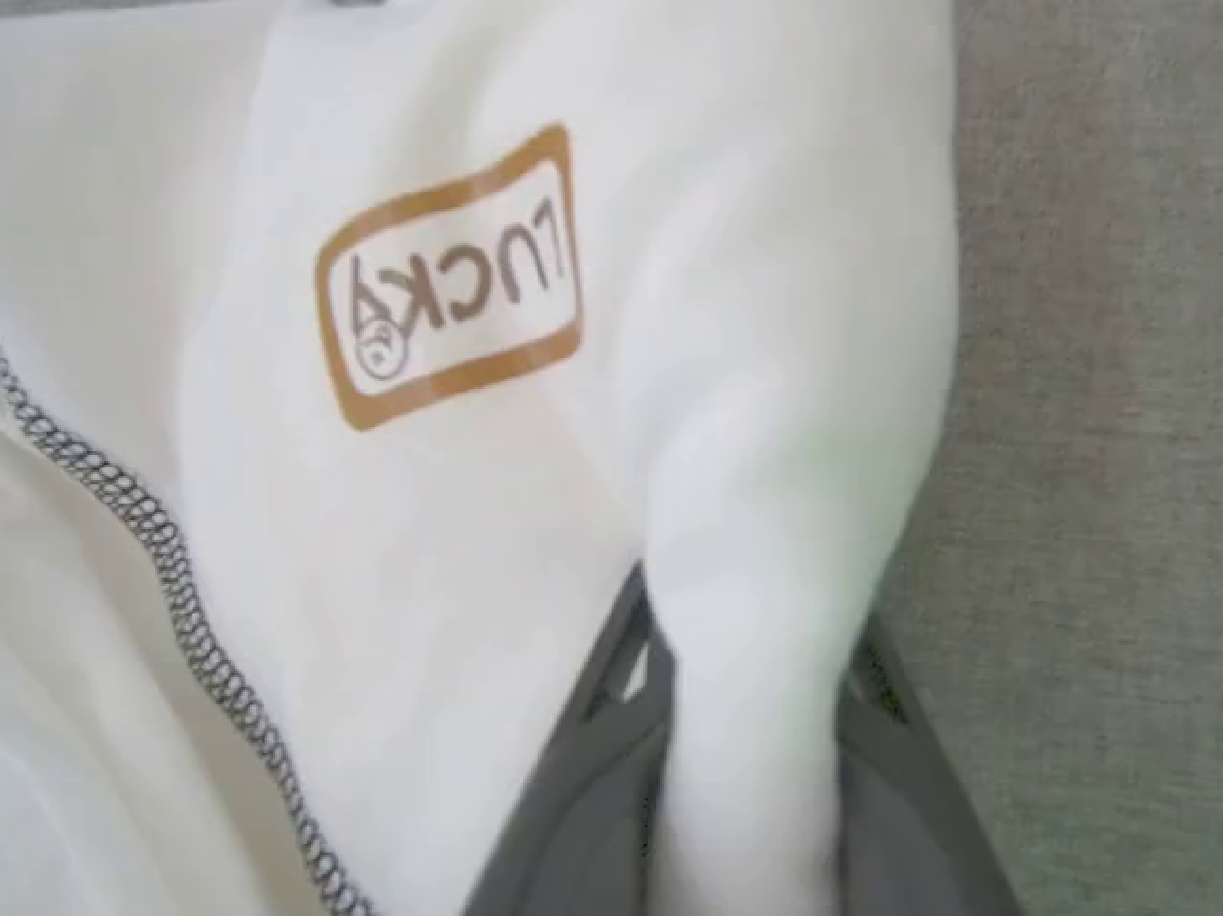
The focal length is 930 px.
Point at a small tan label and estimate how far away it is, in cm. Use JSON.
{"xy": [448, 272], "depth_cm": 9.7}
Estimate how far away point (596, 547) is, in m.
0.09
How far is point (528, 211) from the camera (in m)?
0.09
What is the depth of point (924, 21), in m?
0.09
